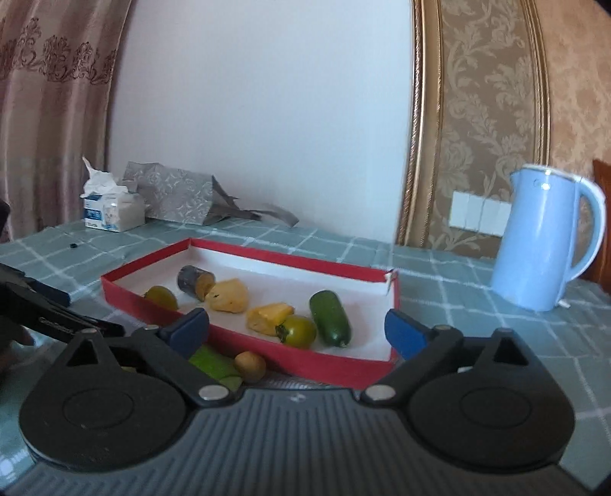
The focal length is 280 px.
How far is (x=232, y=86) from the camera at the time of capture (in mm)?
838

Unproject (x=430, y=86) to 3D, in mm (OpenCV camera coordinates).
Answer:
(334, -389, 579)

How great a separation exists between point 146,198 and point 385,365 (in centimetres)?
64.5

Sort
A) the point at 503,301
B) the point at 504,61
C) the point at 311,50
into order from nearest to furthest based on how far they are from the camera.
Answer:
1. the point at 503,301
2. the point at 504,61
3. the point at 311,50

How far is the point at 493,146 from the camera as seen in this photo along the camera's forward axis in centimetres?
56.8

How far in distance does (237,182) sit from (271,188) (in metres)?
0.122

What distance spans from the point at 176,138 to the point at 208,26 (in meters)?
0.464

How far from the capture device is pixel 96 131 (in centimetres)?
100.0

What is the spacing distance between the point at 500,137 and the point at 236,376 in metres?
0.768

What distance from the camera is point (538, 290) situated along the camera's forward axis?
1.095 ft

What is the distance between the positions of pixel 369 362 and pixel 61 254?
515 mm

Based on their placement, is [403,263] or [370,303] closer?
[370,303]

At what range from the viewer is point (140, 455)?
34mm

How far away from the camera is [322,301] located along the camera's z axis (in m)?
0.285

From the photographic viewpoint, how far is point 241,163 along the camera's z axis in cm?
89.1

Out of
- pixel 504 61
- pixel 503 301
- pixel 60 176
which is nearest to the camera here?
pixel 503 301

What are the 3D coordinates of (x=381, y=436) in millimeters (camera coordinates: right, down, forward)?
(16, 37, 43)

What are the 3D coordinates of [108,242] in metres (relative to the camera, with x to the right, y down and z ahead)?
(-0.367, 0.000, 0.470)

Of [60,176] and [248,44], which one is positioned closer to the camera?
[248,44]

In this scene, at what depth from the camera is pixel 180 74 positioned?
88.7 cm

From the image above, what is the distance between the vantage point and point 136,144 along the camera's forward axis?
40.17 inches

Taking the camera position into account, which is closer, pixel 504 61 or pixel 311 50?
pixel 504 61

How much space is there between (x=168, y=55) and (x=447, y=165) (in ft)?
3.563
